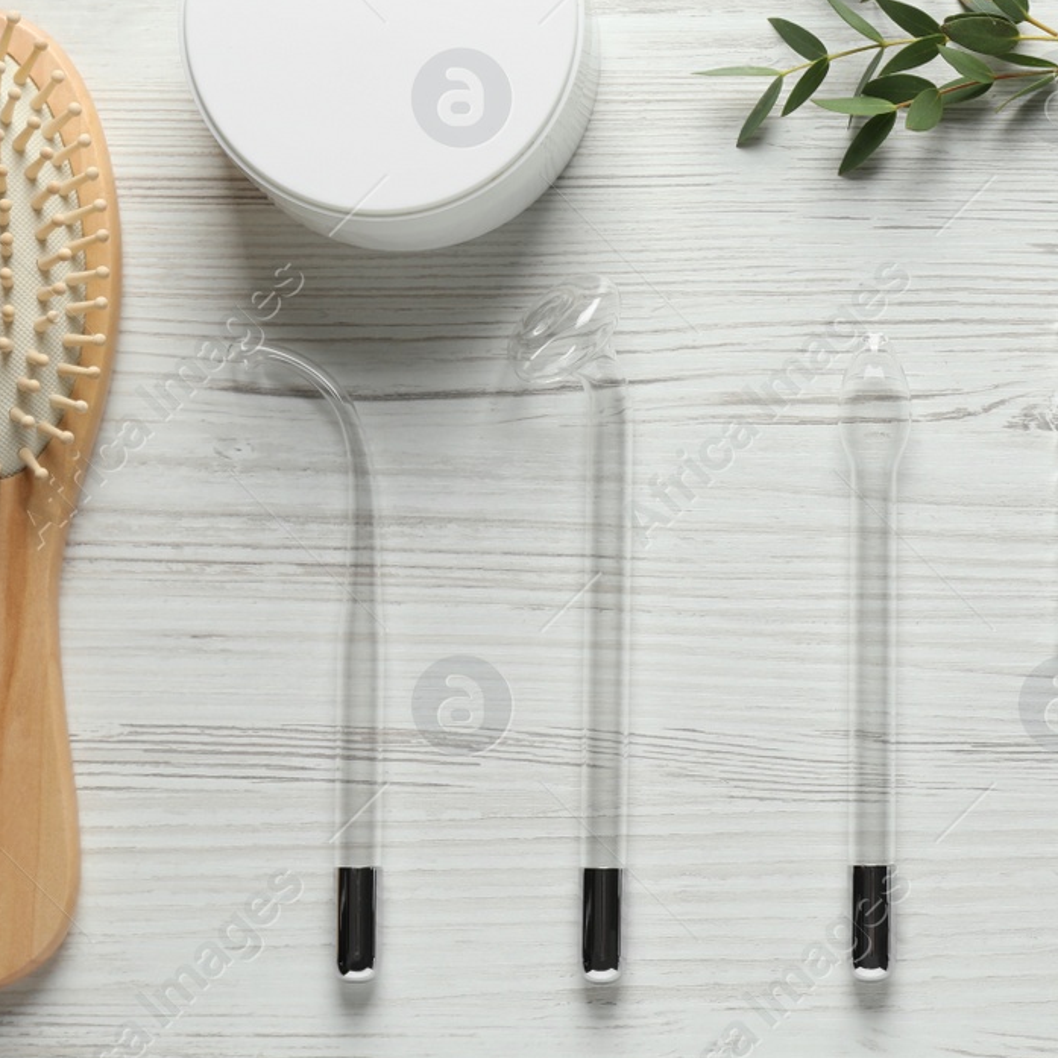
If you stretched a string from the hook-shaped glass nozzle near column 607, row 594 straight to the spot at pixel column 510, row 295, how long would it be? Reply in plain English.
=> The vector from the hook-shaped glass nozzle near column 607, row 594 to the spot at pixel column 510, row 295 has a length of 2.9 inches.
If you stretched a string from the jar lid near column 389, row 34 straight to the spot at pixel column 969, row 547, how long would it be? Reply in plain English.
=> The vector from the jar lid near column 389, row 34 to the spot at pixel column 969, row 547 has a length of 7.0 inches.
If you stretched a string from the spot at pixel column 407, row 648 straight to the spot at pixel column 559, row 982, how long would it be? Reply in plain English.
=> The vector from the spot at pixel column 407, row 648 to the spot at pixel column 559, row 982 has a length of 3.4 inches.
